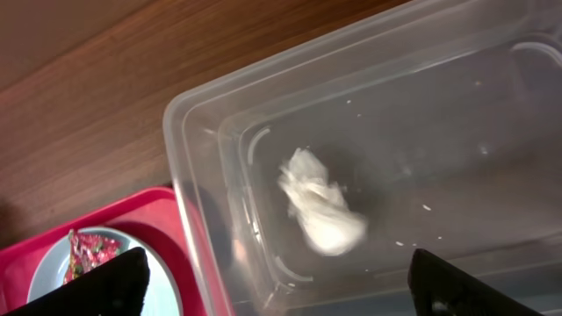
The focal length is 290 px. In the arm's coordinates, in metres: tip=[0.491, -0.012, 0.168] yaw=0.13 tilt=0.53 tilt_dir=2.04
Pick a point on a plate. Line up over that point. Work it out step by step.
Plate: at (162, 302)
Spot straight below the gripper: (312, 212)
Offset right in the picture ≈ -0.149 m
Offset up in the picture ≈ -0.096 m
Picture right, in the arm's axes = (cos(yaw), sin(yaw)) = (cos(0.13), sin(0.13)) = (0.992, 0.130)
Picture up, in the arm's axes = (-sin(yaw), cos(yaw)) = (-0.130, 0.992)
Move = offset right × picture right + offset up × picture up = -0.149 × (0.992, 0.130) + (-0.096) × (-0.130, 0.992) = (-0.135, -0.115) m
Target = tip + move = (0.491, -0.012) + (-0.135, -0.115) = (0.356, -0.127) m
Distance to move = √((-0.135)² + (-0.115)²) = 0.177 m
Lined up to begin with (within 0.02 m)? 0.177 ≥ 0.02, so no
